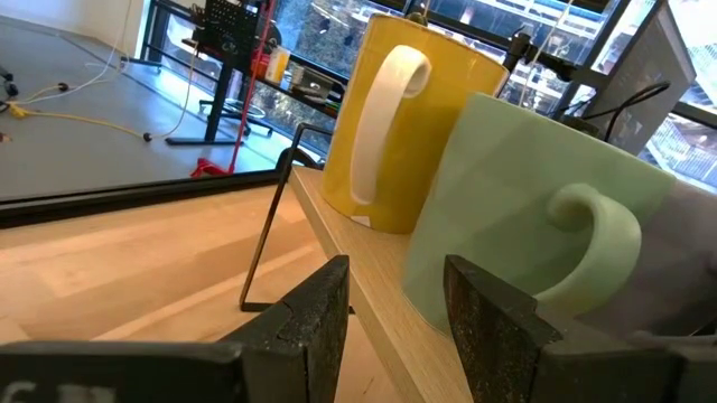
wrist-cam fingertip alignment to the pale green mug seen at (527, 224): Right 5 cm, up 0 cm
the yellow mug seen at (409, 123) left-right relation to gripper: Right
depth to the pale green mug seen at (527, 224): 13 cm
remaining end effector advance to the yellow mug seen at (409, 123): 11 cm
Up or down in image to aim the jaws at the yellow mug seen at (409, 123): Up
